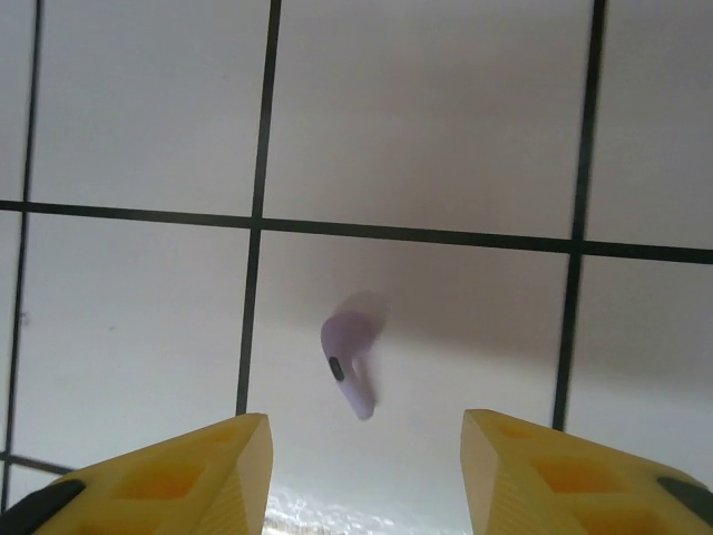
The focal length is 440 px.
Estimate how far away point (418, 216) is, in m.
0.136
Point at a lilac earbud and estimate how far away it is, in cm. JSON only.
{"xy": [348, 331], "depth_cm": 13.6}
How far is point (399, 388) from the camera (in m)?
0.137
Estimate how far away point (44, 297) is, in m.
0.169
